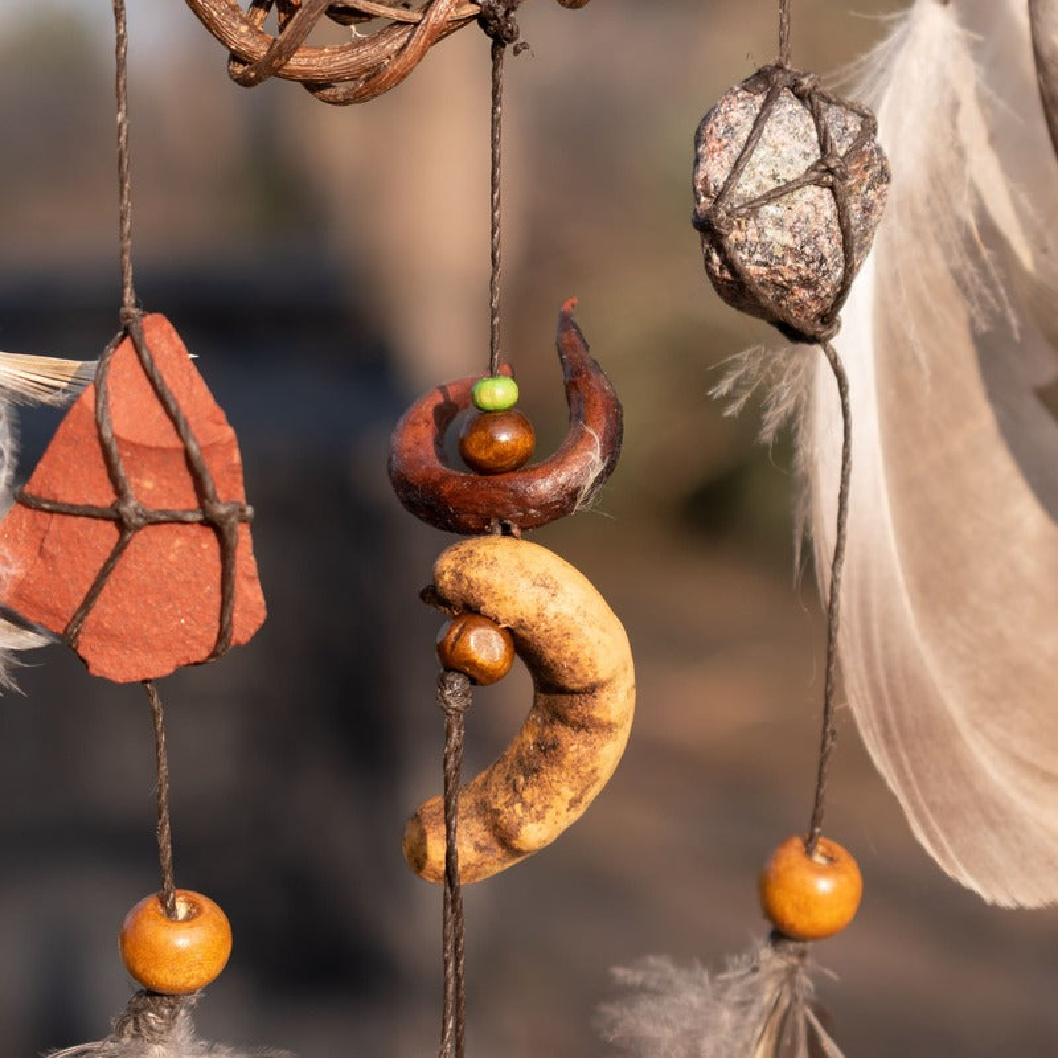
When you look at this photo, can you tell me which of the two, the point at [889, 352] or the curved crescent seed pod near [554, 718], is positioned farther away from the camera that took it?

the point at [889, 352]

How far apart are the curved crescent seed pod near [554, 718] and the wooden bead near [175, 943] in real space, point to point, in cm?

4 centimetres

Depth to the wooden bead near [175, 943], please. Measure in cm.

19 centimetres

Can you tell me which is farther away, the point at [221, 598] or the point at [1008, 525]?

the point at [1008, 525]

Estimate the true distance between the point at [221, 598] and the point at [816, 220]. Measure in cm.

7 centimetres

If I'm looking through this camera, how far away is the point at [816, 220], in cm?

19 centimetres

